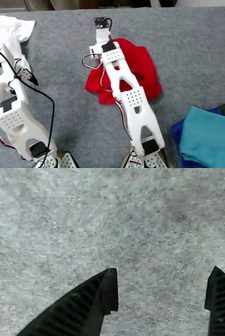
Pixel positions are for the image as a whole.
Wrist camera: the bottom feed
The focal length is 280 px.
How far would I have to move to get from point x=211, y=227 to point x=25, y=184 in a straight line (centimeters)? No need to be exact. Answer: 10 centimeters
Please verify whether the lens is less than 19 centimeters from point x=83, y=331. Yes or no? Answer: yes
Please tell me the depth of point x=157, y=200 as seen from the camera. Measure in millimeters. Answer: 145 millimeters
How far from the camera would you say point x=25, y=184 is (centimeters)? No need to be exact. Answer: 14 centimeters
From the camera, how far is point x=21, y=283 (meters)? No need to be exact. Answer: 0.20 meters
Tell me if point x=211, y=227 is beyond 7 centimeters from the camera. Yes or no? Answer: yes
